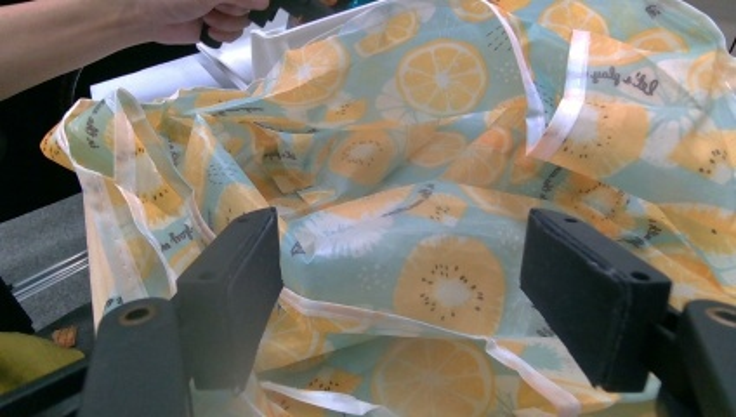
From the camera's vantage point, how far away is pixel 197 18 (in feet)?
1.212

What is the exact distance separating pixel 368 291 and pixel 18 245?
1763 mm

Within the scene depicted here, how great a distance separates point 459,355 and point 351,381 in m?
0.047

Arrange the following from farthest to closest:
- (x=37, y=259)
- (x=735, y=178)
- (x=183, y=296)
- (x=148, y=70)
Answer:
(x=37, y=259), (x=148, y=70), (x=735, y=178), (x=183, y=296)

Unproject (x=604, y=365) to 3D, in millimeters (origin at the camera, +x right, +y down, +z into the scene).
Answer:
(46, 31, 73)

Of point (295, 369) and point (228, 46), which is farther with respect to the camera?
point (228, 46)

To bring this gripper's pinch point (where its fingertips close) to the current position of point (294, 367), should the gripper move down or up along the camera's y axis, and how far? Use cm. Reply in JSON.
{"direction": "down", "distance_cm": 6.2}

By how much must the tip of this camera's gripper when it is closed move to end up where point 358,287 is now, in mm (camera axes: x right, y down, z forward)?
(-13, 29, 55)

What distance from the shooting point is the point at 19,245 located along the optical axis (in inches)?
54.04

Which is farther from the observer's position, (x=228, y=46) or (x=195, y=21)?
(x=228, y=46)

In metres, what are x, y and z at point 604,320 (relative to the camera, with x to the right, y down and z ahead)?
(0.046, 0.022, 0.073)

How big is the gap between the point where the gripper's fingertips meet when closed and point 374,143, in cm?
11.7

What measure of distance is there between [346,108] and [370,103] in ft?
0.048

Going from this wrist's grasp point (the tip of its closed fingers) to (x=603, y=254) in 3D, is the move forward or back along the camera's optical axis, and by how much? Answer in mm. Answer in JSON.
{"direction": "back", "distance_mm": 36}

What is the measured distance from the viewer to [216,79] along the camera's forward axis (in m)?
0.462

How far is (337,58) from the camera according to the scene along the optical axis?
21.4 centimetres

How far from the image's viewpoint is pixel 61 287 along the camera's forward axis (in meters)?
1.211

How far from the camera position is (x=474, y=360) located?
0.506 feet

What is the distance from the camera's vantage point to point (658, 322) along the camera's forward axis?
0.069 metres

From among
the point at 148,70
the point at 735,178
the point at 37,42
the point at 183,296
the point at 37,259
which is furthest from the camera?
the point at 37,259

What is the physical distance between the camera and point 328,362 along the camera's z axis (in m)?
0.165

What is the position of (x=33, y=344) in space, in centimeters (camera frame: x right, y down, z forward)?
(-27.2, 11.2, 30.5)

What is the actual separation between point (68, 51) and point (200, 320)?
1.331ft

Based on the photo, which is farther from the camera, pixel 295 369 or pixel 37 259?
pixel 37 259

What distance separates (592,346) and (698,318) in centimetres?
2.0

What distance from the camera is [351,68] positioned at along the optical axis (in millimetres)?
215

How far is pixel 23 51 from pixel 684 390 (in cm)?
47.6
